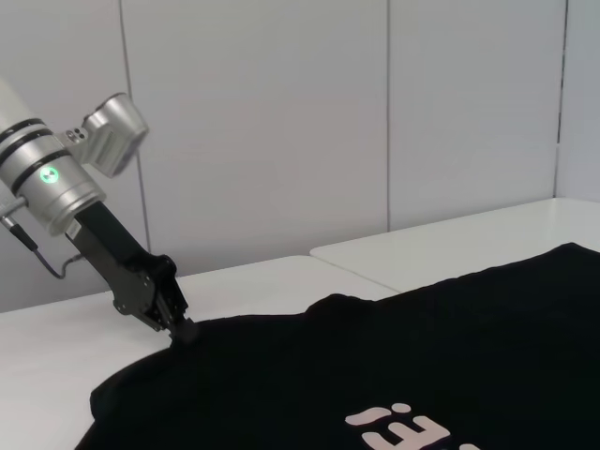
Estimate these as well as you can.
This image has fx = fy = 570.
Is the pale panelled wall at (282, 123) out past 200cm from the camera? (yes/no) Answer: No.
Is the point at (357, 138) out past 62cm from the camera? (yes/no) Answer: Yes.
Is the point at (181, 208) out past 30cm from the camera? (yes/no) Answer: Yes.
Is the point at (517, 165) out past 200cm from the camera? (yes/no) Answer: No.
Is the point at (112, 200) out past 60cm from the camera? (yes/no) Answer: Yes.
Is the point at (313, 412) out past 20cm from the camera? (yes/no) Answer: Yes.
